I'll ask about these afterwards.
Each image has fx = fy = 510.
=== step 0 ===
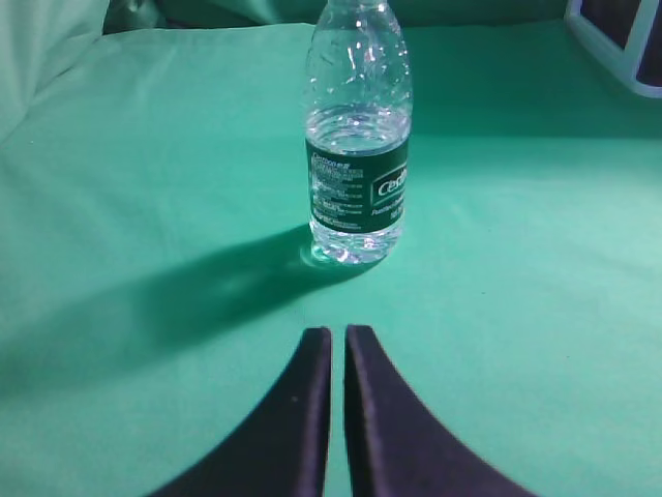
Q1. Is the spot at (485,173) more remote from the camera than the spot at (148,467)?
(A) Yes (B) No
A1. (A) Yes

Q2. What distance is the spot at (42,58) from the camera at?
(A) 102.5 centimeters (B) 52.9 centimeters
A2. (B) 52.9 centimeters

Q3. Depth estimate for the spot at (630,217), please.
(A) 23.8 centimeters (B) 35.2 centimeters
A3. (B) 35.2 centimeters

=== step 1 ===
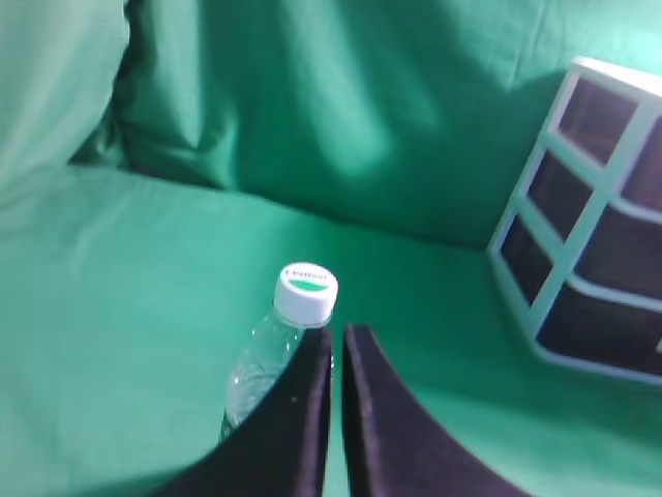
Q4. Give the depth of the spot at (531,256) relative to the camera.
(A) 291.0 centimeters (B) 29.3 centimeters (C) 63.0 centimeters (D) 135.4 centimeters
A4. (C) 63.0 centimeters

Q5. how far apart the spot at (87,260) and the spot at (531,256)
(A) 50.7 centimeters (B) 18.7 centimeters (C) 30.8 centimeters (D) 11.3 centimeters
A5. (A) 50.7 centimeters

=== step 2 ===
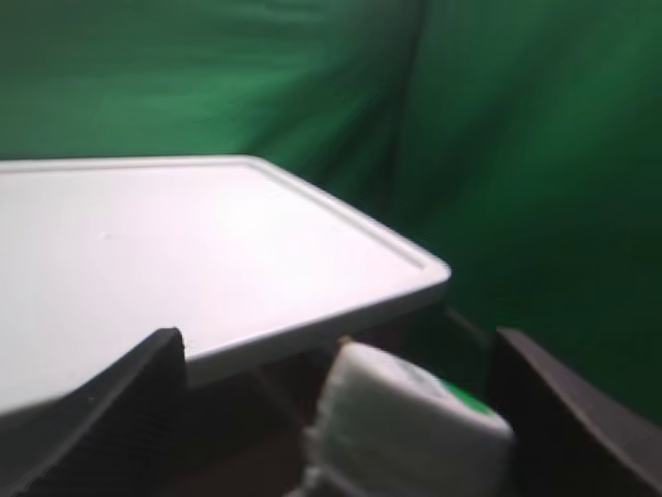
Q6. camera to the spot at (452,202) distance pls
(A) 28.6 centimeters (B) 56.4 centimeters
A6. (B) 56.4 centimeters

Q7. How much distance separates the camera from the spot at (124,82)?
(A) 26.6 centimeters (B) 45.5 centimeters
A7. (B) 45.5 centimeters

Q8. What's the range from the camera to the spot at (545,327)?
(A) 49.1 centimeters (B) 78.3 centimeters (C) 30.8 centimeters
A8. (A) 49.1 centimeters

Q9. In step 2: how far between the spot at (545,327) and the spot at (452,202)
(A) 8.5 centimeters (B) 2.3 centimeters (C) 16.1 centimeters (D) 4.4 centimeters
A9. (C) 16.1 centimeters

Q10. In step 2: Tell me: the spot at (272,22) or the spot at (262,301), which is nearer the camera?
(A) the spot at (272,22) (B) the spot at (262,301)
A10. (B) the spot at (262,301)

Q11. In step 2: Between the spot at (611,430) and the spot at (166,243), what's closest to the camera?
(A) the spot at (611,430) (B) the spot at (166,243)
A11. (A) the spot at (611,430)

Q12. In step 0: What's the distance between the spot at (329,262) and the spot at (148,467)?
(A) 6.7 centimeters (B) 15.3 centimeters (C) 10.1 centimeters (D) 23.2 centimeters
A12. (B) 15.3 centimeters

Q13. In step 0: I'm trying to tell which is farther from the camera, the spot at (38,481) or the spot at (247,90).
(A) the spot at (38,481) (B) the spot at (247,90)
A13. (B) the spot at (247,90)

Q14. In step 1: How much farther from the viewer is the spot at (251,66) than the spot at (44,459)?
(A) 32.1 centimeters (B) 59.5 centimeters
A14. (A) 32.1 centimeters

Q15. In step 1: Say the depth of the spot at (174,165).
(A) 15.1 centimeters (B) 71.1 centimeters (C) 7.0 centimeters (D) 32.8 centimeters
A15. (B) 71.1 centimeters

